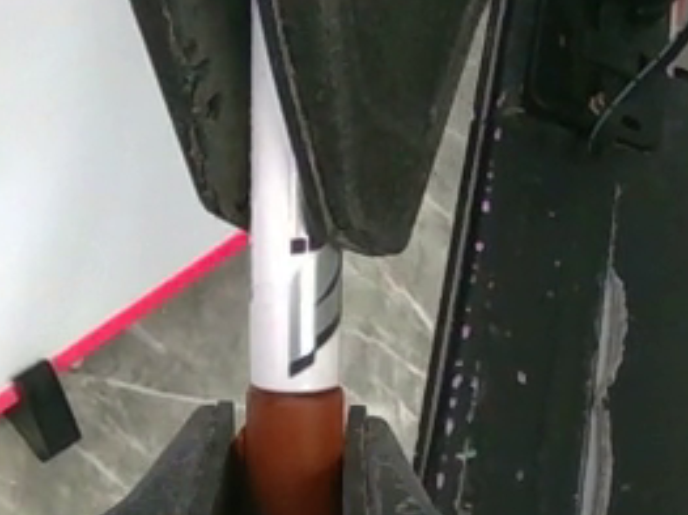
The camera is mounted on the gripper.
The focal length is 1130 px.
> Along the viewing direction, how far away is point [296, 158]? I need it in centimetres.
Approximately 11.8 centimetres.
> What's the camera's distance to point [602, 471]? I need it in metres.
Approximately 0.455 metres.
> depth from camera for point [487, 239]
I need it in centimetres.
Approximately 48.7 centimetres.
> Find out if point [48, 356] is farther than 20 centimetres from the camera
Yep.
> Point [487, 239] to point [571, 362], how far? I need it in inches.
Approximately 2.5 inches.
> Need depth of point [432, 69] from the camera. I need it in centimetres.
Approximately 11.5 centimetres.
